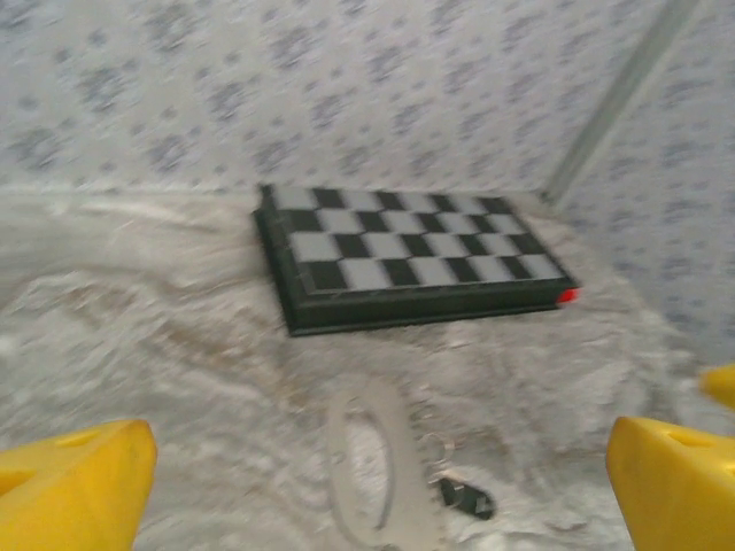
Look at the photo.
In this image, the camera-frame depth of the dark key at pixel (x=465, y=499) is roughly 34 centimeters.
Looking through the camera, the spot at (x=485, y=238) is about 56 centimeters away.
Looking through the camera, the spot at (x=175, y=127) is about 47 centimeters away.
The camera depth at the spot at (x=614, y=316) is 60 centimeters.
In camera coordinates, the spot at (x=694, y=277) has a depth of 67 centimeters.
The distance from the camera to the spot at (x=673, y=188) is 68 centimeters.
